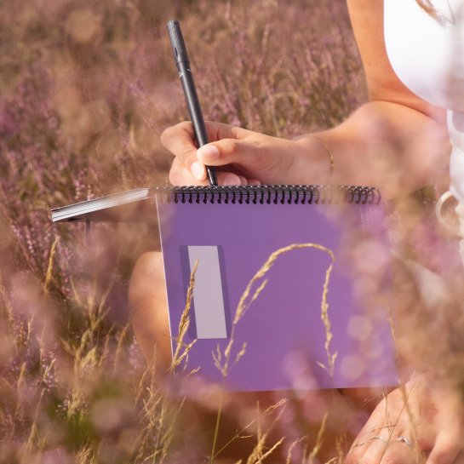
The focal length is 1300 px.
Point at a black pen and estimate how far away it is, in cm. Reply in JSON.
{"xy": [190, 91], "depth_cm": 122.1}
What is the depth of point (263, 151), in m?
1.24
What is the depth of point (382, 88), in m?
1.53
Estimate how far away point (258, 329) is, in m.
1.08
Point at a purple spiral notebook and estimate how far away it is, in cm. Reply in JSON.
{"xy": [284, 295], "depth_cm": 109.3}
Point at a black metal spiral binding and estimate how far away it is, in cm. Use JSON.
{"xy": [269, 195], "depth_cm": 109.8}
